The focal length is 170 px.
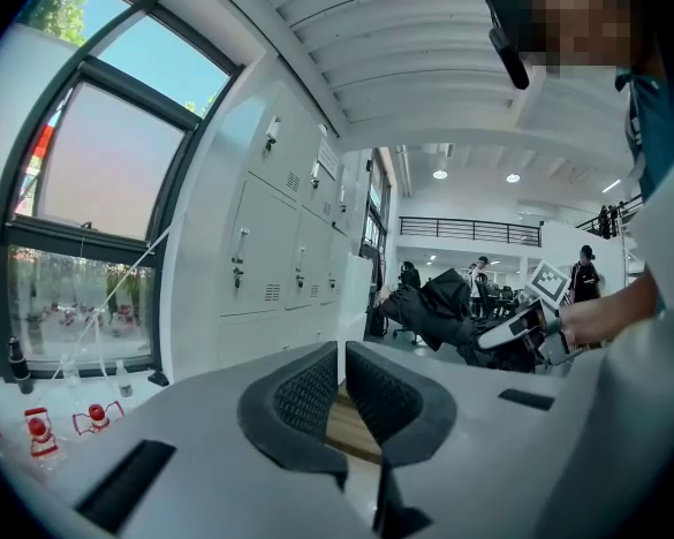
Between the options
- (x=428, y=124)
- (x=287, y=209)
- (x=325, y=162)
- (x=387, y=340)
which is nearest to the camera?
(x=287, y=209)

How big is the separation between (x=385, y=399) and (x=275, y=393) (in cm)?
5.2

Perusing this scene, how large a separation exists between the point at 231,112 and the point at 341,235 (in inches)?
41.93

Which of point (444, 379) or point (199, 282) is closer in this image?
point (444, 379)

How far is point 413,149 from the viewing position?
4.71 m

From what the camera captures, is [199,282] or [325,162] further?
[325,162]

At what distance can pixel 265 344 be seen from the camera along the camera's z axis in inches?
28.08

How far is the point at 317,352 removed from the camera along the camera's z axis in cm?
9.8

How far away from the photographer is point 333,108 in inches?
63.35

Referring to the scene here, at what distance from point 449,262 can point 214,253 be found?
740.5 centimetres

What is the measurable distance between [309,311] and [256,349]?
15.23 inches

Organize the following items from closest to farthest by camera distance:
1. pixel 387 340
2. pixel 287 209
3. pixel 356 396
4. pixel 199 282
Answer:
pixel 356 396, pixel 199 282, pixel 287 209, pixel 387 340

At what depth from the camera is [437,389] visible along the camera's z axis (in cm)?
5.8

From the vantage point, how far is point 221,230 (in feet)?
1.61

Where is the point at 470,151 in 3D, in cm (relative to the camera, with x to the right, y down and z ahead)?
(424.9, -369.3, 395.9)

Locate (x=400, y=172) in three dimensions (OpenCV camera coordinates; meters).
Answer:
(2.364, -3.616, 5.679)

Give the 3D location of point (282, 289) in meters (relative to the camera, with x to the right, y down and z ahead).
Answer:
(-0.247, 0.094, 0.775)

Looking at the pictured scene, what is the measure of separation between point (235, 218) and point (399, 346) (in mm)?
2779

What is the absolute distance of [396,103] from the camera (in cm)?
144.7

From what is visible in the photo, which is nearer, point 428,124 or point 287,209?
point 287,209

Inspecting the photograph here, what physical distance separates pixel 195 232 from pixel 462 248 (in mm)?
7586

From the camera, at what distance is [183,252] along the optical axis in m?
0.64

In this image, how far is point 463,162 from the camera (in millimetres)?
4539
